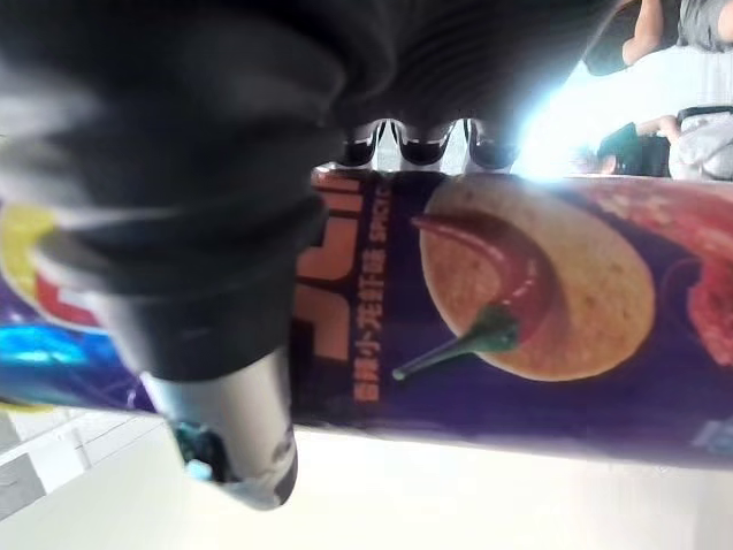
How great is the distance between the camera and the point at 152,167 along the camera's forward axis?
4.0 centimetres

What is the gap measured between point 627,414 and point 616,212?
0.155 feet

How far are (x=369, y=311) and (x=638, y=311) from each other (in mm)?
60

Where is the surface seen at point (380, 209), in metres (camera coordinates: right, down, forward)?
(0.003, -0.016, 0.088)

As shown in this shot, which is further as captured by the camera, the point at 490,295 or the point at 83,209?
the point at 490,295

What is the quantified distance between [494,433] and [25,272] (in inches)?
4.65

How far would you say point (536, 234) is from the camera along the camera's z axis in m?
0.084

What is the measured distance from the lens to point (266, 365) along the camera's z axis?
6.3cm

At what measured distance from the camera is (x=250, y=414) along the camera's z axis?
0.214 feet

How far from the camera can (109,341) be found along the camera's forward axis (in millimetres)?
83

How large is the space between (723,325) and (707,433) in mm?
25

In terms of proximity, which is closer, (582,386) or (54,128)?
(54,128)

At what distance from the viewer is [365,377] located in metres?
0.081

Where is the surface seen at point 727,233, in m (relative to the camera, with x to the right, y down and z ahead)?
(0.084, -0.010, 0.082)

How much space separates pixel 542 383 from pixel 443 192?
51 mm

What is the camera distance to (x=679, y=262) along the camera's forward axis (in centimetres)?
8.0

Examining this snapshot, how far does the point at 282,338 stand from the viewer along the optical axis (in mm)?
66

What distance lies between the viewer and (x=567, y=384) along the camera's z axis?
7.9 cm

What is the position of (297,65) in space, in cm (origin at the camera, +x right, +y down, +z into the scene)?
(-0.9, -2.6, 4.3)

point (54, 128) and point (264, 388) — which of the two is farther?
point (264, 388)
